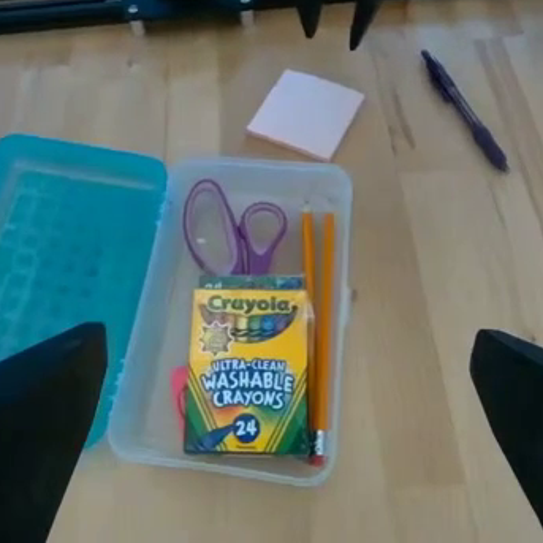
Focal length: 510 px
1. How far must you still advance to be level with the yellow-green crayon box at (247, 407)? (Unit: m) Round it.
About 0.15 m along the axis.
2. Which way must you shift to be aligned with the pink notepad at (307, 110): left or right?
Confirmed: right.
3. I want to know how far the pink notepad at (307, 110) is from the camera. (Unit: m) Round it.
It's about 0.43 m away.
4. Looking through the gripper camera, what's the vertical distance between the gripper's aim line and the yellow-green crayon box at (247, 407)? (Unit: m) Round it.
0.12 m down.
